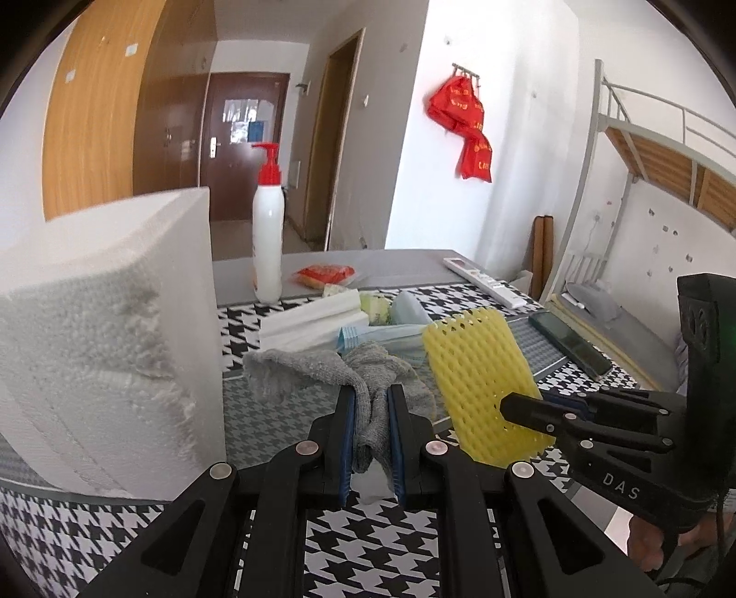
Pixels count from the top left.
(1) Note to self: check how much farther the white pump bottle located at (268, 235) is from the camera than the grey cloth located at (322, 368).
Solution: 172 millimetres.
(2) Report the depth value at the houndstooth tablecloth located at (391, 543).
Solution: 138 millimetres.
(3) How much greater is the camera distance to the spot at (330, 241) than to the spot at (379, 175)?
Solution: 766 millimetres.
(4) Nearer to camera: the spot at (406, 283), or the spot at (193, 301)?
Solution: The spot at (193, 301).
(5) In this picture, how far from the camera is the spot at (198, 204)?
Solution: 147 millimetres.
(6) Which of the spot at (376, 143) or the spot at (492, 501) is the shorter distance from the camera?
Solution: The spot at (492, 501).
